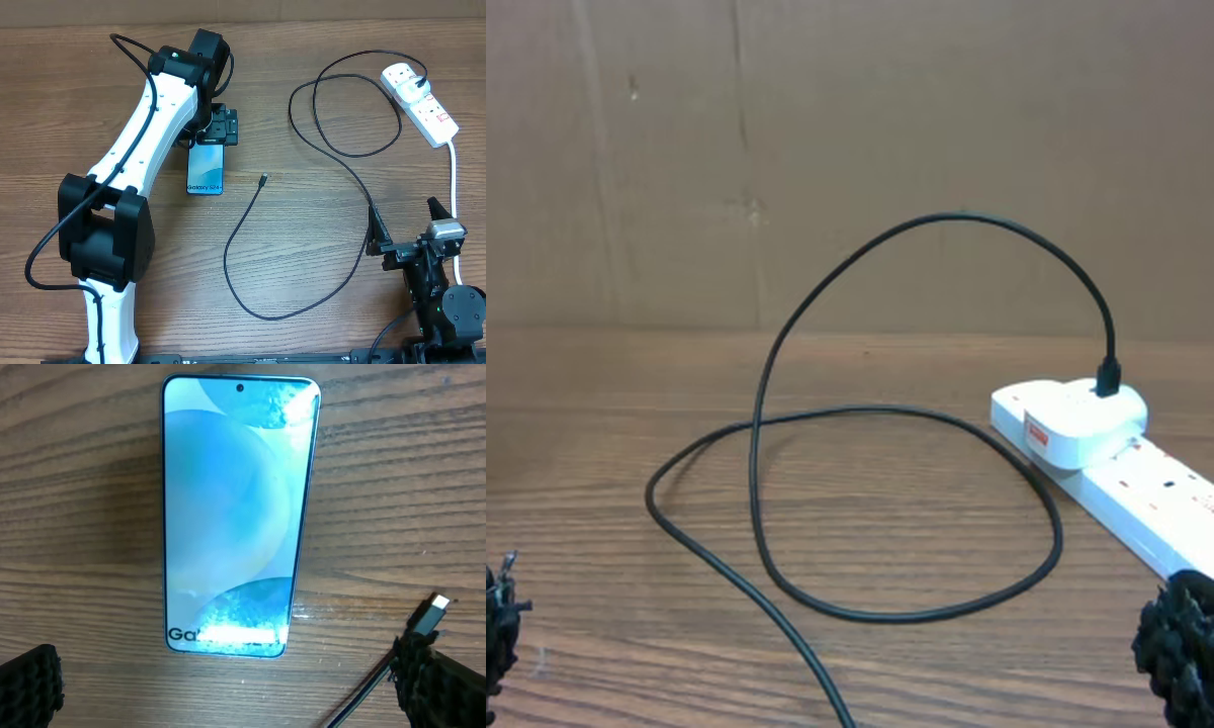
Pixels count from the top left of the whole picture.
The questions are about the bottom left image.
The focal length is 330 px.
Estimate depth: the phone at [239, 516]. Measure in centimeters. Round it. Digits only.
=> 17
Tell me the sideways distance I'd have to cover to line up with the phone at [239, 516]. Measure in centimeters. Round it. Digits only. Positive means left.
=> -1
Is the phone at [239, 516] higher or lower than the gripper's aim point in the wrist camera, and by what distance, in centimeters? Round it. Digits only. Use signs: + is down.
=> -1
